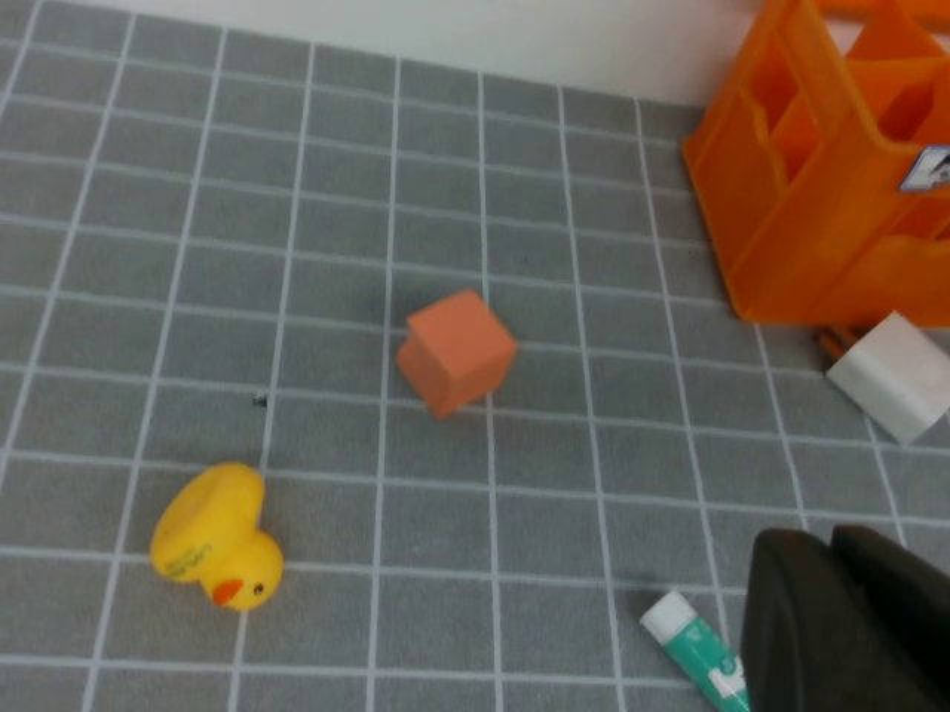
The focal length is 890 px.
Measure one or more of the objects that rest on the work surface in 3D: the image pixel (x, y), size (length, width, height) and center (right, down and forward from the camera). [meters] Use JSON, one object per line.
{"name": "yellow rubber duck", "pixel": [208, 534], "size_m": [0.050, 0.042, 0.043], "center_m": [-0.097, 0.071, 0.331]}
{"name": "orange cube", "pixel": [456, 352], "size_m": [0.039, 0.037, 0.039], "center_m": [-0.010, 0.002, 0.403]}

